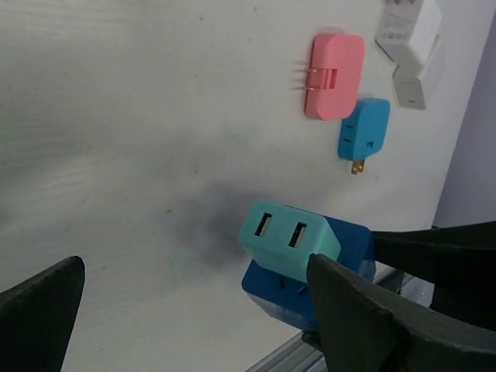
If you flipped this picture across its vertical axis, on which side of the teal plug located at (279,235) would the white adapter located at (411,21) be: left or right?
Left.
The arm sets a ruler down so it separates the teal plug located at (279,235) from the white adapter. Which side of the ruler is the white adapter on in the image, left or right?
Right.
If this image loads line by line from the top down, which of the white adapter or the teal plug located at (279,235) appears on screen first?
The white adapter.
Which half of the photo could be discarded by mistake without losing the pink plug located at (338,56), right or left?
Left.
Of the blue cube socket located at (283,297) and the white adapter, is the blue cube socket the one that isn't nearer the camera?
No.
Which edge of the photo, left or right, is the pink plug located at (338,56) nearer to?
Right.
